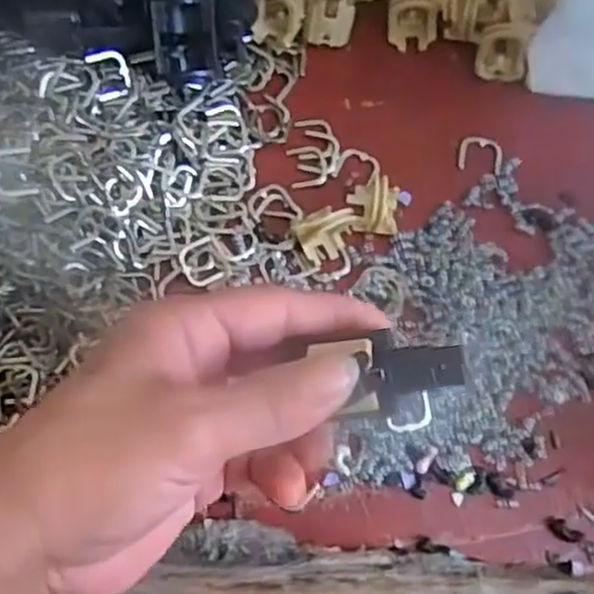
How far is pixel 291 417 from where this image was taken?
0.615 feet

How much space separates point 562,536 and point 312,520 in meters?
0.095

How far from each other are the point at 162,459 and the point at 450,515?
0.153m

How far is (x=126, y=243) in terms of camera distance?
287 millimetres

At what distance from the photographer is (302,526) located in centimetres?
27.5

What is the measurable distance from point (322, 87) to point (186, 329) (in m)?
0.175

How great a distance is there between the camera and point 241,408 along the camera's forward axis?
7.11 inches

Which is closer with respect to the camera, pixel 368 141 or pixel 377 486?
pixel 377 486

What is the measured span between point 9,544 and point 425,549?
6.59 inches

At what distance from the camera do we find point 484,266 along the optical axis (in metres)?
0.304

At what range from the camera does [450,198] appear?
315mm

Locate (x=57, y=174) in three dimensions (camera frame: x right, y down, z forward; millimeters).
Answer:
(-94, -48, 274)

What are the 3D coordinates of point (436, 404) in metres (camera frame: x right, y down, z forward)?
(0.055, 0.042, 0.285)

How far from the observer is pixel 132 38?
11.89 inches

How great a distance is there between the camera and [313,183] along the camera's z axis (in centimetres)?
31.2

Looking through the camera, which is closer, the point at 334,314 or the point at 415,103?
the point at 334,314

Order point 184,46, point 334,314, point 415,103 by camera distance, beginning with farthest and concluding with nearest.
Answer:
1. point 415,103
2. point 184,46
3. point 334,314

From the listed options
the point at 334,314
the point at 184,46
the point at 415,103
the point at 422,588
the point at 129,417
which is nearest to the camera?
the point at 129,417

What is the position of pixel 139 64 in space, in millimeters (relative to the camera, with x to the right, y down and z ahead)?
(-69, -102, 306)

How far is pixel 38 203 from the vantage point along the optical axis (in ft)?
0.884

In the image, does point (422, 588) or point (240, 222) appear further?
point (240, 222)

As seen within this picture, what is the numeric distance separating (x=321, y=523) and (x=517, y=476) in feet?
0.259

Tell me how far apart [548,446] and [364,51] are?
0.629 ft
